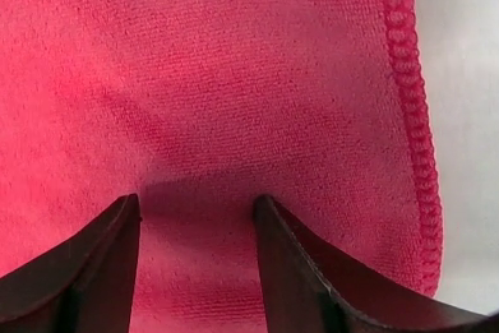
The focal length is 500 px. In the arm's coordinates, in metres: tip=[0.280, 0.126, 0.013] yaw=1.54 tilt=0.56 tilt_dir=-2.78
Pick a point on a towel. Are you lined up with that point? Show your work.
Towel: at (102, 50)
Where the gripper would land: (198, 205)
Error right in the picture ~ -0.025 m
Error up in the picture ~ 0.046 m
Picture right, in the arm's axes = (cos(yaw), sin(yaw)) = (cos(1.54), sin(1.54)) = (0.031, 1.000)
Picture up, in the arm's axes = (-sin(yaw), cos(yaw)) = (-1.000, 0.031)
Move = error right * picture right + error up * picture up = -0.025 * (0.031, 1.000) + 0.046 * (-1.000, 0.031) = (-0.047, -0.024) m
Goal = tip + move = (0.280, 0.126) + (-0.047, -0.024) = (0.233, 0.102) m
Distance to move = sqrt((-0.047)**2 + (-0.024)**2) = 0.053 m
Lined up (within 0.02 m)? 0.053 >= 0.02, so no
